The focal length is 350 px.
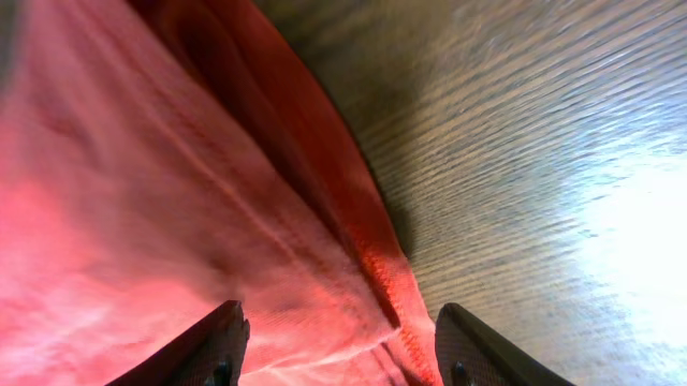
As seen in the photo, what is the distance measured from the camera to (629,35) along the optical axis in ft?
0.24

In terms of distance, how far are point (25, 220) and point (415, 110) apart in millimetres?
168

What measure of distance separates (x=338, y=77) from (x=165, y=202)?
0.08 m

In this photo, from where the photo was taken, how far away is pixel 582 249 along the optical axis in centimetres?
9.7

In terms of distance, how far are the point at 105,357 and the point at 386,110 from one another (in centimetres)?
19.1

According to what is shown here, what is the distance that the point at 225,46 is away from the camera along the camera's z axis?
97 mm

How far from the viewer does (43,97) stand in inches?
4.63

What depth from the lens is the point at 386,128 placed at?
9.7cm

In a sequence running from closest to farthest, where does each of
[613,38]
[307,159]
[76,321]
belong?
[613,38] < [307,159] < [76,321]

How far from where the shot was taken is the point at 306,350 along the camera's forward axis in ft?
0.42

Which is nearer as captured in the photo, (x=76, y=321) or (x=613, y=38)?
(x=613, y=38)

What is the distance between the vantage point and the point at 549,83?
0.268 feet

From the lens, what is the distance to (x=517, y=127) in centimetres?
8.8

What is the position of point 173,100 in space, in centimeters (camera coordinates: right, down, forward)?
(-5.0, -2.8, 10.5)

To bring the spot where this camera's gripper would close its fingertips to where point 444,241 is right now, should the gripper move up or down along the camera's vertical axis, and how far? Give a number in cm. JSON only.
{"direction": "up", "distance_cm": 2.0}

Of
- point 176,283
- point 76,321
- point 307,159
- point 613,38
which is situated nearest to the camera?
point 613,38

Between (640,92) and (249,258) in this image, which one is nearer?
(640,92)

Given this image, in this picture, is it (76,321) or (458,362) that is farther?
(76,321)

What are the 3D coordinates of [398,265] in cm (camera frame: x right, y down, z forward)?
(1.9, 2.4, 11.4)

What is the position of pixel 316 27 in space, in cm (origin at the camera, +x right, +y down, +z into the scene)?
(-0.6, -4.3, 9.0)

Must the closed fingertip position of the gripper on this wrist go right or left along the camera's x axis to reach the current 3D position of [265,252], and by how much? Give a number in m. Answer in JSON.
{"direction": "left", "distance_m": 0.026}

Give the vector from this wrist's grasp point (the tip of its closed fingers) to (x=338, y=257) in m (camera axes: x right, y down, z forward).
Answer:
(0.000, -0.013, 0.021)

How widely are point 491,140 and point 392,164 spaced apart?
0.03 metres

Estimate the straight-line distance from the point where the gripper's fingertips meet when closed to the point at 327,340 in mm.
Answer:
37

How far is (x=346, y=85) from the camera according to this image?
95mm

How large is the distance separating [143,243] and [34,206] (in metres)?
0.05

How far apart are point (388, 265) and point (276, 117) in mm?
59
